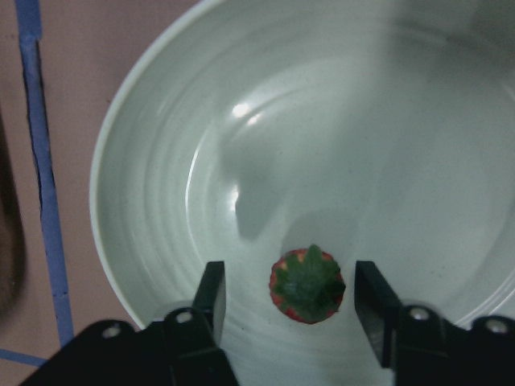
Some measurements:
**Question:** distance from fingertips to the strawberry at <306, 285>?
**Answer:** 1.2 cm, roughly.

